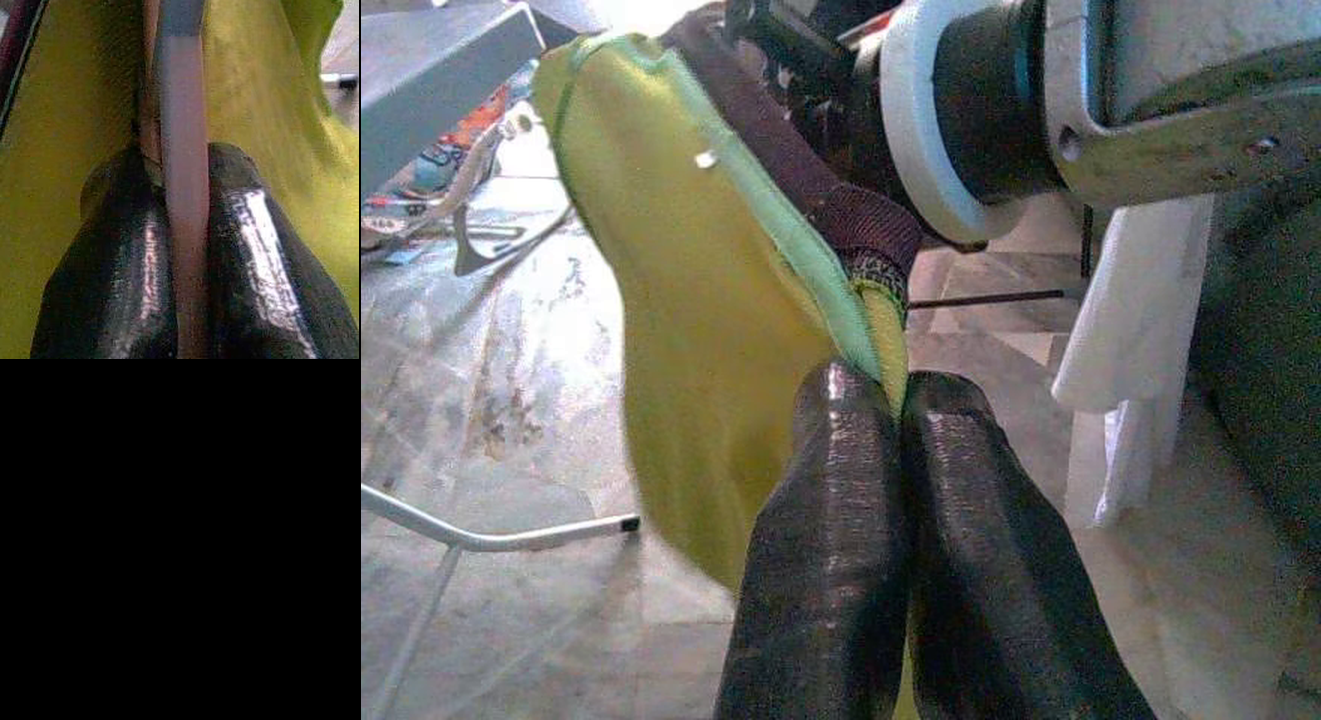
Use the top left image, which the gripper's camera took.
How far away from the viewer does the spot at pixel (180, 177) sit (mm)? 70 mm
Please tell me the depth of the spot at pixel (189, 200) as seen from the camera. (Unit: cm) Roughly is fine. 7 cm
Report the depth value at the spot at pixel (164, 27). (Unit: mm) 69 mm
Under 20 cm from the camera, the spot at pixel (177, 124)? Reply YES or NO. YES
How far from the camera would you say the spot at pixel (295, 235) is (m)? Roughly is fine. 0.07 m
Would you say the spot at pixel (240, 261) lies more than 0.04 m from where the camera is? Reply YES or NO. YES
